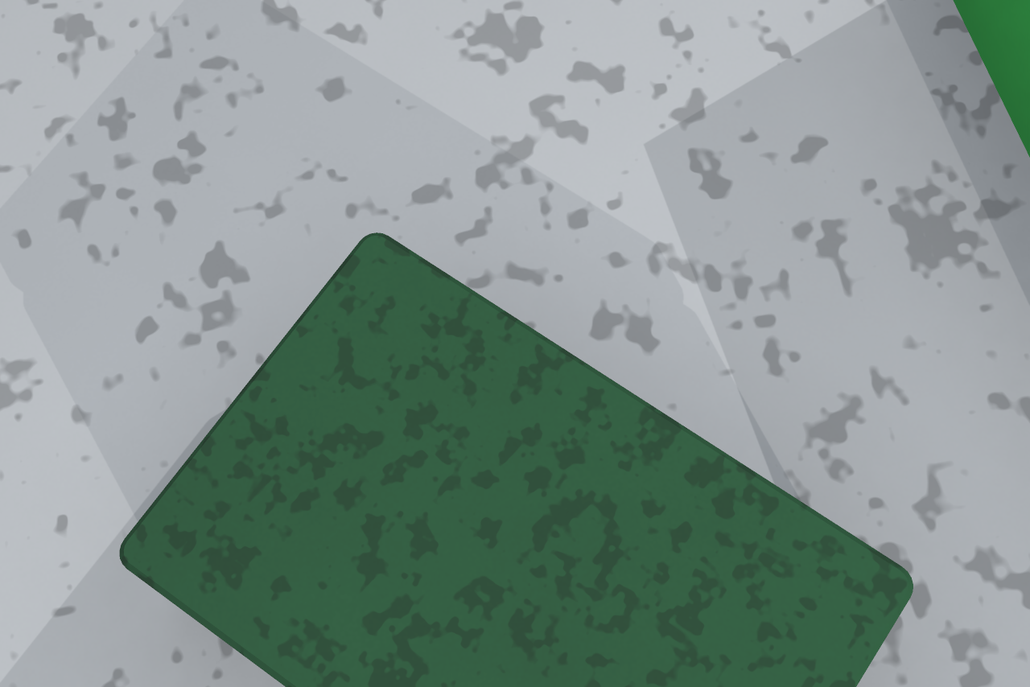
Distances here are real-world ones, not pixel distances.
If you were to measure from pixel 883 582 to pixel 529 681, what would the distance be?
0.058 metres

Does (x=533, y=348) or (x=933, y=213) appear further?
(x=933, y=213)

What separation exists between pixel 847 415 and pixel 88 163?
16.4cm

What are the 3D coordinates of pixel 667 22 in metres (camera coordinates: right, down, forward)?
(0.033, -0.069, 0.305)

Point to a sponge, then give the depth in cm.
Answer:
[492, 517], 23.1 cm

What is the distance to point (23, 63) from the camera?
30.6 centimetres

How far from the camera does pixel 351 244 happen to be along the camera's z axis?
290mm

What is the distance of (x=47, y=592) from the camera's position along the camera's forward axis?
0.268 meters

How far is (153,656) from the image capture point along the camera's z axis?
0.864ft

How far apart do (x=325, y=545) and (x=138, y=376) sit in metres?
0.073

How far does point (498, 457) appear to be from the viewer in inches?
9.23

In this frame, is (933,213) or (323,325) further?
(933,213)

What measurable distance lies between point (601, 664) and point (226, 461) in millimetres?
70

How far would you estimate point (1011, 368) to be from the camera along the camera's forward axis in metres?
0.277

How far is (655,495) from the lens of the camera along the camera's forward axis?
23.2cm

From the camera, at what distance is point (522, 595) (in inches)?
8.93

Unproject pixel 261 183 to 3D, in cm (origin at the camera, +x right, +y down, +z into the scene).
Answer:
(-5.3, -3.3, 29.5)

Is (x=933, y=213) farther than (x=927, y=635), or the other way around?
(x=933, y=213)
